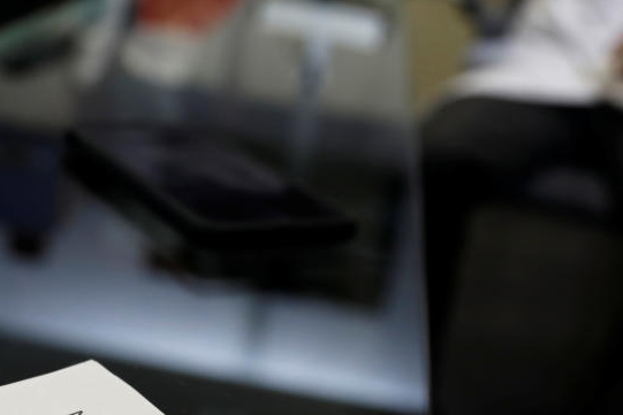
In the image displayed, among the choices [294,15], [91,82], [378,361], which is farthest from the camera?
[294,15]

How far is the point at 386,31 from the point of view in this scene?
1.67 metres

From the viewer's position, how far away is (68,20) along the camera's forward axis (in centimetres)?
137

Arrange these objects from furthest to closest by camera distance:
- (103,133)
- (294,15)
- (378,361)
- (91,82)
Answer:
(294,15), (91,82), (103,133), (378,361)

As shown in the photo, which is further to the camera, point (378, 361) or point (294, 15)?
point (294, 15)

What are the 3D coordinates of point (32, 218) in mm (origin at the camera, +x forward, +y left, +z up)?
(688, 181, -6)

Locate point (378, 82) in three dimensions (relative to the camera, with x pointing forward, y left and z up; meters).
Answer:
(1.25, -0.08, 0.16)

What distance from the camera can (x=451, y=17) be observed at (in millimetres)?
3531

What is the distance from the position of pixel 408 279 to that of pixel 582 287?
44.5 inches

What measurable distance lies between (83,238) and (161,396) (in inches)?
8.7

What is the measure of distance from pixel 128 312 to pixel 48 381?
0.33 feet

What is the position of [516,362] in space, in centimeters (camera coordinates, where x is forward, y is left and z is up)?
(196, -40, -30)

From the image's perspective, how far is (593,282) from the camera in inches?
65.9

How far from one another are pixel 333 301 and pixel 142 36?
0.79m

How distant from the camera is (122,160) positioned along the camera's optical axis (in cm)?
75

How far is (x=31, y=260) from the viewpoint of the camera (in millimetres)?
631

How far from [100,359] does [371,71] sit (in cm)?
87

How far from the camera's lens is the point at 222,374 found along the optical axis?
0.51 m

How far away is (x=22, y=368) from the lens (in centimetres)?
48

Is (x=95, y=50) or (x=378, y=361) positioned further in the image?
(x=95, y=50)

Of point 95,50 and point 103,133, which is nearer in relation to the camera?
point 103,133

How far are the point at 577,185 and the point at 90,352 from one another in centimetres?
123

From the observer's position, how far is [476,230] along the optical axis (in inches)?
66.1
